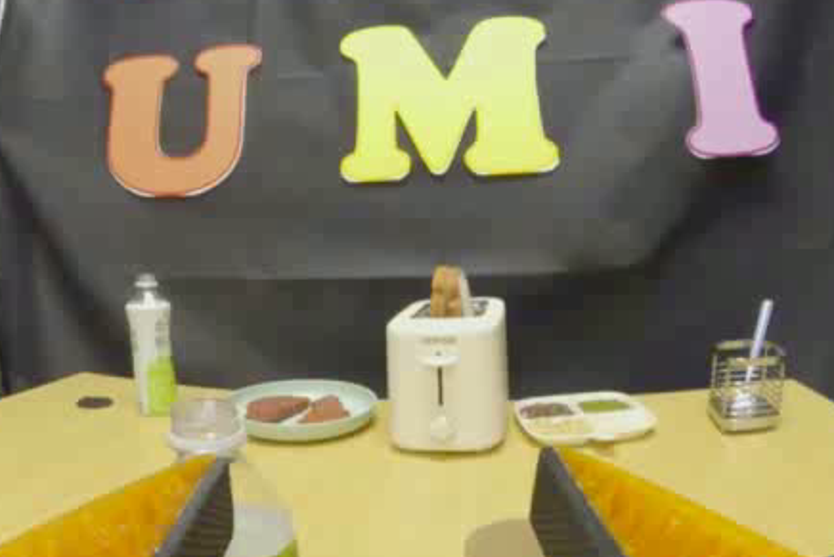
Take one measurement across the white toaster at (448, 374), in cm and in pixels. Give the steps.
Physical size ≈ 12.2 cm
Endpoints: (389, 374), (505, 374)
Size in the image = 505 - 389 = 116 px
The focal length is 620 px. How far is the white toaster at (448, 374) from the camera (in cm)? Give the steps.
Depth = focal length * physical size / size in the image = 620 * 12.2 / 116 = 65.2 cm
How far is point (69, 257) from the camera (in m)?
1.036
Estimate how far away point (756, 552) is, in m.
0.083
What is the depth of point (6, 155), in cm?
106.5
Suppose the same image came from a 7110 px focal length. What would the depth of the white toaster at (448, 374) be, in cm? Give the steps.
Depth = focal length * physical size / size in the image = 7110 * 12.2 / 116 = 747.8 cm
